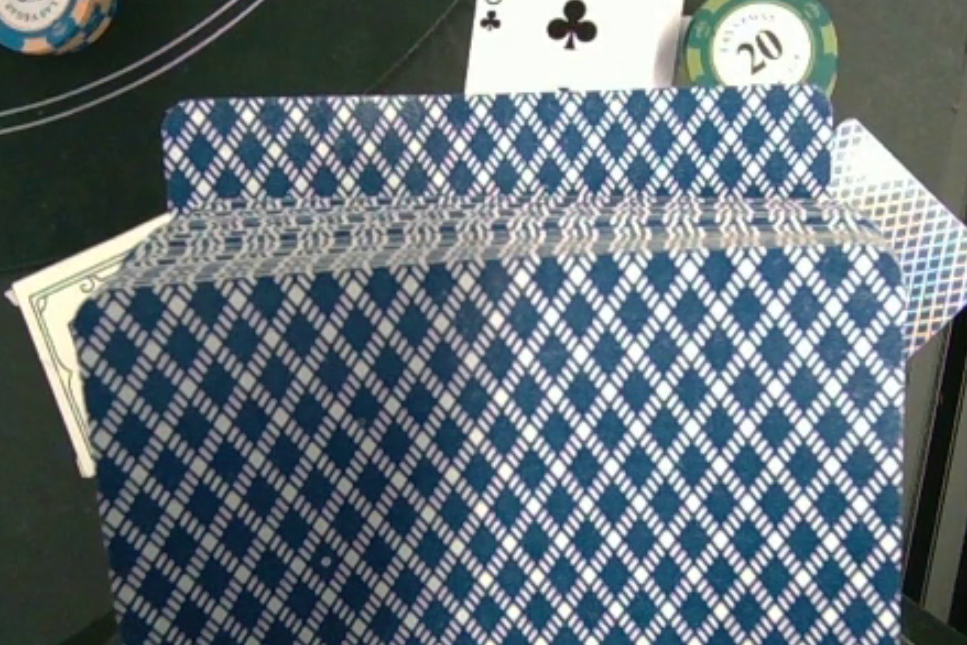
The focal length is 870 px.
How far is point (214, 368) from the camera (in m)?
0.064
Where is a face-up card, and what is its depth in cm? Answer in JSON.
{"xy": [580, 31], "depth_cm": 25.9}
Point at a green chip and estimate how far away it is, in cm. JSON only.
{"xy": [761, 31], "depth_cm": 23.1}
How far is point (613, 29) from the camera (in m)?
0.257
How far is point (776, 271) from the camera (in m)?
0.064
